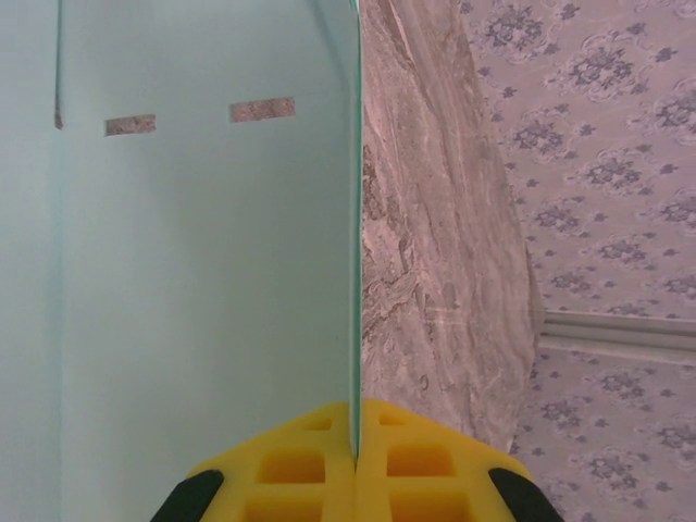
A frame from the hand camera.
What's the depth of pixel (491, 274) in this frame?
a: 0.440 m b: 0.253 m c: 0.146 m

a

Tell me the distance from the viewpoint to pixel (491, 494).
a: 0.034 m b: 0.057 m

b

Estimate the true distance between pixel (612, 148) and pixel (491, 274).
a: 0.356 m b: 0.177 m

b

which is nearer, pixel (110, 483) or pixel (612, 148)
a: pixel (110, 483) b: pixel (612, 148)

a

Is pixel (393, 45) set back farther from the camera than pixel (492, 333)?
a: No b: Yes

a

Tell me how far into the scene pixel (10, 181) sits, measured from the camera.
a: 0.063 m b: 0.031 m c: 0.128 m d: 0.260 m

c

